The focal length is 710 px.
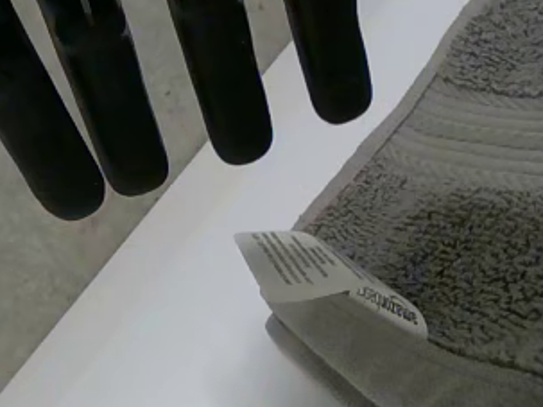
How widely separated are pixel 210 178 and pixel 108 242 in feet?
0.409

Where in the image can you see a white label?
[307, 268]

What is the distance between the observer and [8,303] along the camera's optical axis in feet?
1.848

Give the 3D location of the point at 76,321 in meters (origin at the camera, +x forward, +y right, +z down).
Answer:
(0.534, -0.148, 0.090)

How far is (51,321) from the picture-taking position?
57.5 centimetres

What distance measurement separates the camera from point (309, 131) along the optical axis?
418 mm

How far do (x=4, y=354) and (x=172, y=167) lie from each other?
20.4 cm

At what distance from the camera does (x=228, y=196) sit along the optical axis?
17.77 inches

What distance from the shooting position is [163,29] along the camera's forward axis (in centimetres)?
58.7

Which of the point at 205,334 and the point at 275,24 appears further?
the point at 275,24

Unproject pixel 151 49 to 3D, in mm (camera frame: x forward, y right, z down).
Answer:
(585, -96, -123)

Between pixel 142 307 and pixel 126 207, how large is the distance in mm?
171

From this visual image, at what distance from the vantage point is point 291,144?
427mm

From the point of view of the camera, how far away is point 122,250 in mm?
575

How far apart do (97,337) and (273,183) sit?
0.538 ft

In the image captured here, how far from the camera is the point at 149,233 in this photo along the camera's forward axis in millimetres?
545
